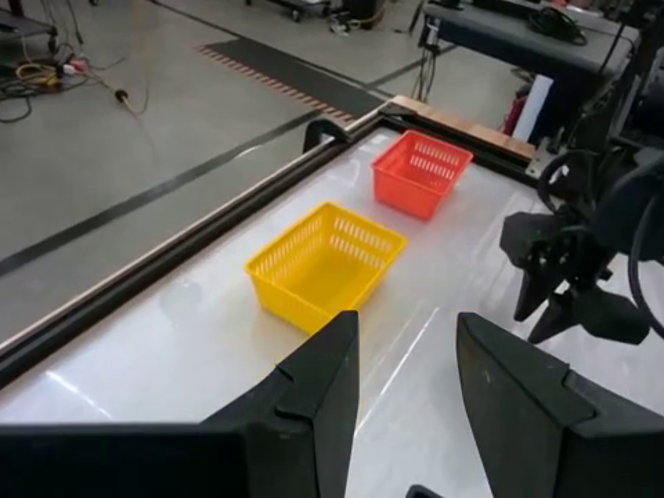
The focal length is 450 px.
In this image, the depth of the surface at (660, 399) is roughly 433 millimeters.
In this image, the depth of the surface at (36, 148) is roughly 2110 millimeters.
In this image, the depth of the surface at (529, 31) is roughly 1026 millimeters.
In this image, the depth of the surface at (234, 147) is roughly 2339 millimeters.
